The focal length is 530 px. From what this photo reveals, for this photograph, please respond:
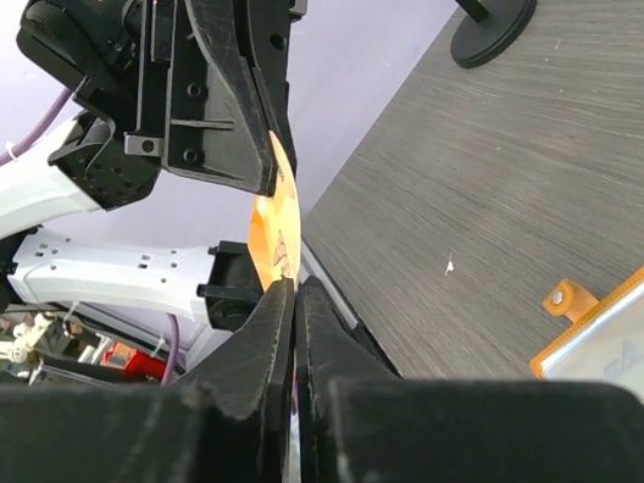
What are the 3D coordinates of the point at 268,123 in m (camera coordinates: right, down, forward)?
(-0.020, -0.045, 0.200)

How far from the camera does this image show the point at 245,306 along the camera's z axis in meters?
0.48

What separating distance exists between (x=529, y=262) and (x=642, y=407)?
403 millimetres

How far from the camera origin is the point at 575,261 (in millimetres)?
382

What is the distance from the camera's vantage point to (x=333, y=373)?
0.08m

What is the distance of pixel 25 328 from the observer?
4.119 ft

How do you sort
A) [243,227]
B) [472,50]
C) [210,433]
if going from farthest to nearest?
[243,227] > [472,50] > [210,433]

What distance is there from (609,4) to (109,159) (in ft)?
1.50

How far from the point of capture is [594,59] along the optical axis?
0.47 m

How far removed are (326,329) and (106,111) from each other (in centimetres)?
27.9

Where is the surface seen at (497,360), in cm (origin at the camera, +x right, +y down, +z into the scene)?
(12.8, 8.7, 39.2)

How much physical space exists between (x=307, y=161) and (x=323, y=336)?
719 millimetres

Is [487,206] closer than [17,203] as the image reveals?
No

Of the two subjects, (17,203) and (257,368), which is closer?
(257,368)

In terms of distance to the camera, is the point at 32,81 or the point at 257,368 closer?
the point at 257,368

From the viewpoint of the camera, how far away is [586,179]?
0.41 meters

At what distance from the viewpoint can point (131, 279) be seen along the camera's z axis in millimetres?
490

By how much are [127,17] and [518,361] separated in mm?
337

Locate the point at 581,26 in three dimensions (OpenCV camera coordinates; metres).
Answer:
(0.244, -0.203, 0.501)

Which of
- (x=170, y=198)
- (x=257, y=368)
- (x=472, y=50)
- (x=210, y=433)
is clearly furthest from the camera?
(x=170, y=198)

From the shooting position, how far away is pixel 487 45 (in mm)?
585

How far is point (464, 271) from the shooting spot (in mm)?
465

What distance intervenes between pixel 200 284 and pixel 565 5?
0.46 meters
